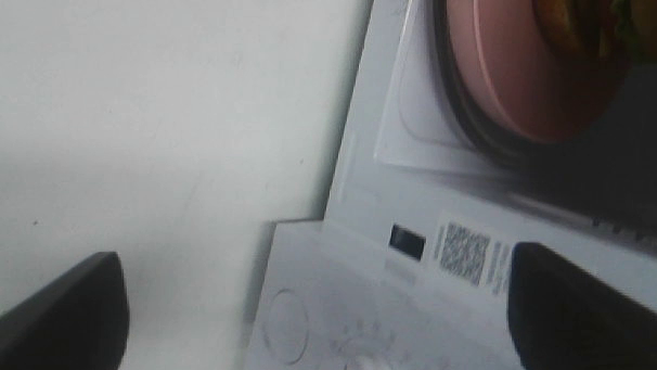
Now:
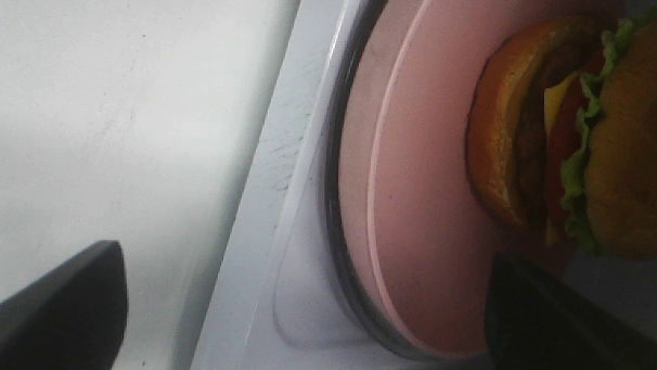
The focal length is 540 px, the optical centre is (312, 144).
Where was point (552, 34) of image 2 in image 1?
out of view
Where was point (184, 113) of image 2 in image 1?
out of view
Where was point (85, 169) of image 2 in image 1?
[262, 8]
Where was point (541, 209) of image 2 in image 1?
[596, 23]
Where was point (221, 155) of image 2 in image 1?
[346, 6]
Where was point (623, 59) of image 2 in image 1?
out of view
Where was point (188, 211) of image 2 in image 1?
[325, 47]
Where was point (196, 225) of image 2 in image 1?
[331, 59]
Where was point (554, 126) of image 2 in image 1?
out of view
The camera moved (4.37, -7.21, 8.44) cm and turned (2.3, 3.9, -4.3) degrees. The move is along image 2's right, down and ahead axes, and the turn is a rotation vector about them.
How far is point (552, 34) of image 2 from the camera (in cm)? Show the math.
Match in image 1: out of view, so can't triangulate
Depth ~ 23.5 cm
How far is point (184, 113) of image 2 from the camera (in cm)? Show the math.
Match in image 1: out of view, so can't triangulate
Depth ~ 22.3 cm
